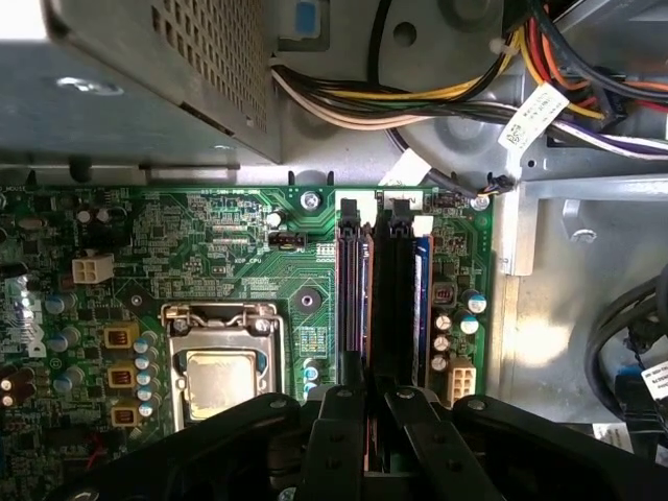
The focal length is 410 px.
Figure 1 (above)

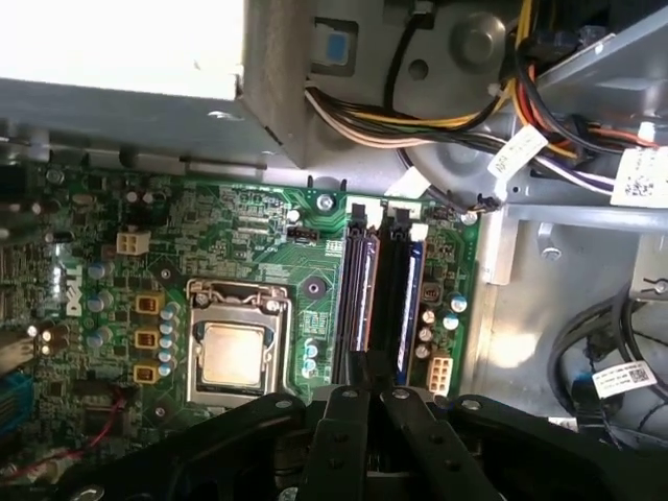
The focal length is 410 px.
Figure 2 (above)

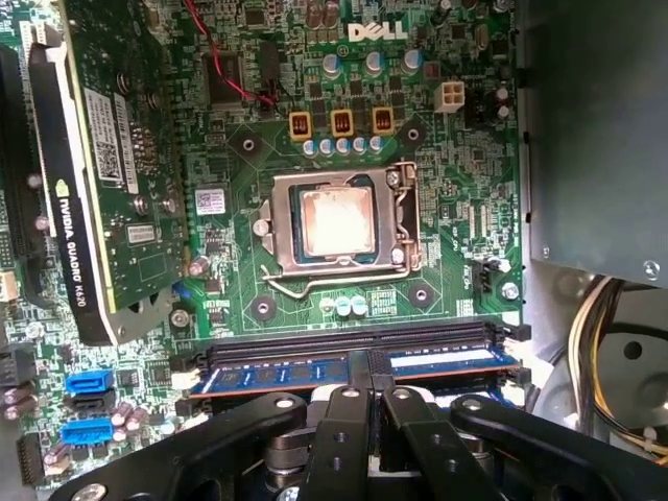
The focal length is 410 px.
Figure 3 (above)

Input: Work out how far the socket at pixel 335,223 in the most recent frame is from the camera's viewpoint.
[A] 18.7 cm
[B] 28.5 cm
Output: A
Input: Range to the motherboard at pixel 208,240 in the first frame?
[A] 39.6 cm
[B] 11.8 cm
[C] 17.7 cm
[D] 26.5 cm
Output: C
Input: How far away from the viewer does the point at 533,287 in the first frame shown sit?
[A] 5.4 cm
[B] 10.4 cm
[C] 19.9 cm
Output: C
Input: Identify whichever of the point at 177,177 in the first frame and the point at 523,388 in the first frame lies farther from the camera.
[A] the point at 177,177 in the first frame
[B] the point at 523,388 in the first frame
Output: B
